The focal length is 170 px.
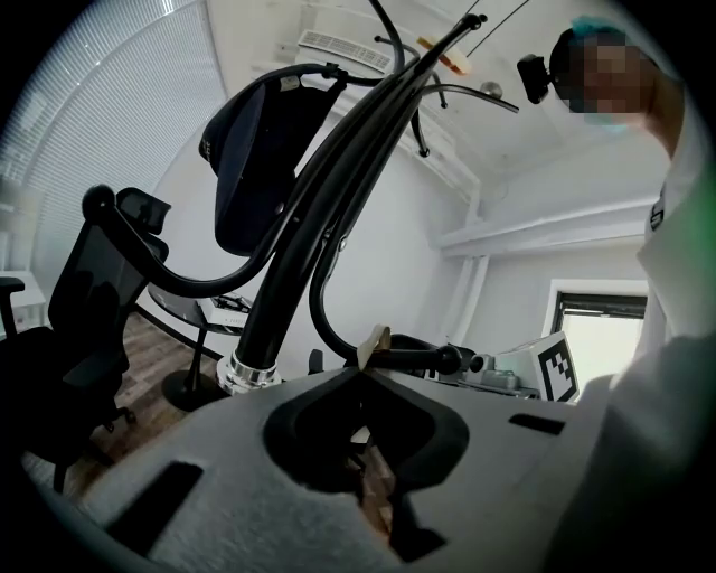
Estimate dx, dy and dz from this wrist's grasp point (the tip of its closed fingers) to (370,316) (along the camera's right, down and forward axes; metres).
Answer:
(0.118, 0.262, 1.524)

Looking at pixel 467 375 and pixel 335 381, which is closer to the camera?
pixel 335 381

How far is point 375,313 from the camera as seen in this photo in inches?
64.79

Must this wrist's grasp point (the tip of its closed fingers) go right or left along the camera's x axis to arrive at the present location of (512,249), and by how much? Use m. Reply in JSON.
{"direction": "right", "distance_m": 1.252}

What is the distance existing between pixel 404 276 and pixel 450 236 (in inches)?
25.71

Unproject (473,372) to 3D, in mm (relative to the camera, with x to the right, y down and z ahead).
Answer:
(124, 94, 148)

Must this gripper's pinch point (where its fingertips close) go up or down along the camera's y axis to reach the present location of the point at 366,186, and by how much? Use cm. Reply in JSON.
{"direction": "up", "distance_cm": 13.3}

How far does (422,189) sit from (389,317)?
5.026ft

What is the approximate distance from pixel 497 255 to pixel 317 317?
6.328 ft

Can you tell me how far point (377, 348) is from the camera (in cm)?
11.8

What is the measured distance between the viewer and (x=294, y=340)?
4.738ft

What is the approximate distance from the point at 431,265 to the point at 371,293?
2.587 feet

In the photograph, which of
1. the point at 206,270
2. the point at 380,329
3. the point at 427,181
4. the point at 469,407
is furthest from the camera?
the point at 427,181

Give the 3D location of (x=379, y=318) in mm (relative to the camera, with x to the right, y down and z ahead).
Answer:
(218, 344, 1659)

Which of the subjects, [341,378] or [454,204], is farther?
[454,204]

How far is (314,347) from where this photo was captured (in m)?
1.491

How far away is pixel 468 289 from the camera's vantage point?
4.873ft

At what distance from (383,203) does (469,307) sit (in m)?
1.337

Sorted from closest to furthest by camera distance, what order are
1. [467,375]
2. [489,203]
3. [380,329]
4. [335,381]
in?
1. [335,381]
2. [380,329]
3. [467,375]
4. [489,203]

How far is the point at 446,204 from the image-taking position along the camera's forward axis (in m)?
1.890

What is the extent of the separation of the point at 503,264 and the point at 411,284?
0.951 metres

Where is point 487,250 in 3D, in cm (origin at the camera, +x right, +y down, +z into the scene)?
(118.5, -31.2, 131.6)

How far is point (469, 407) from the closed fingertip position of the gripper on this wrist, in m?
0.070

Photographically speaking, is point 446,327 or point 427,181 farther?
point 427,181

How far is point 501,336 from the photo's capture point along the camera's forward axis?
111.2 cm

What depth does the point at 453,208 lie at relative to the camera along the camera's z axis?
1.920m

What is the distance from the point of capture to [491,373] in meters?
0.122
